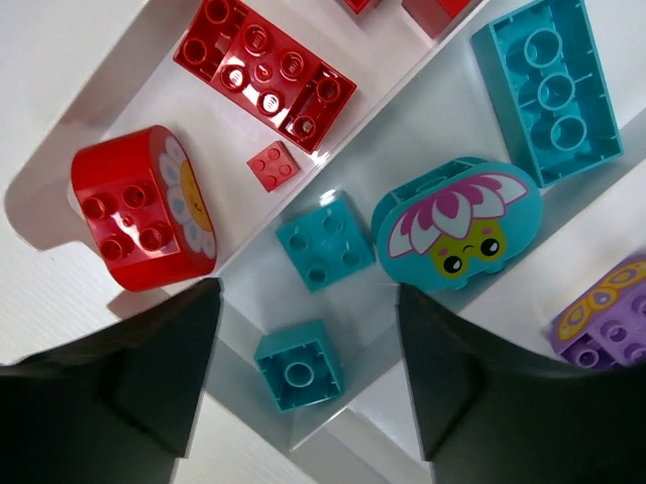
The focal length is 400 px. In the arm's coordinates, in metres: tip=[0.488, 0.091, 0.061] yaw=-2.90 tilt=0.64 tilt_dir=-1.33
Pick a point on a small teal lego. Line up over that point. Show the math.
Small teal lego: at (298, 365)
Going straight down, the gripper lands at: (309, 270)
Offset right in the image ~ -0.006 m
Offset up in the image ~ -0.044 m
Image right, in the arm's axes = (cos(yaw), sin(yaw)) = (cos(-2.90), sin(-2.90)) = (-0.971, -0.239)
Image up, in the arm's axes = (-sin(yaw), cos(yaw)) = (0.239, -0.971)
Move = offset right * image right + offset up * image up = -0.006 * (-0.971, -0.239) + (-0.044) * (0.239, -0.971) = (-0.005, 0.044) m
New position = tip + move = (0.488, 0.091) + (-0.005, 0.044) = (0.483, 0.135) m
Distance to move = sqrt((-0.005)**2 + 0.044**2) = 0.044 m
Lined up already (within 0.02 m)? 0.044 >= 0.02, so no
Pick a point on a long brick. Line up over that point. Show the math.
Long brick: at (545, 89)
Going straight down, the gripper lands at: (309, 270)
Offset right in the image ~ 0.088 m
Offset up in the image ~ 0.074 m
Image right, in the arm's axes = (cos(yaw), sin(yaw)) = (cos(-2.90), sin(-2.90)) = (-0.971, -0.239)
Image up, in the arm's axes = (-sin(yaw), cos(yaw)) = (0.239, -0.971)
Move = offset right * image right + offset up * image up = 0.088 * (-0.971, -0.239) + 0.074 * (0.239, -0.971) = (-0.068, -0.093) m
New position = tip + move = (0.488, 0.091) + (-0.068, -0.093) = (0.420, -0.002) m
Distance to move = sqrt((-0.068)**2 + (-0.093)**2) = 0.115 m
Lined up already (within 0.02 m)? 0.115 >= 0.02, so no
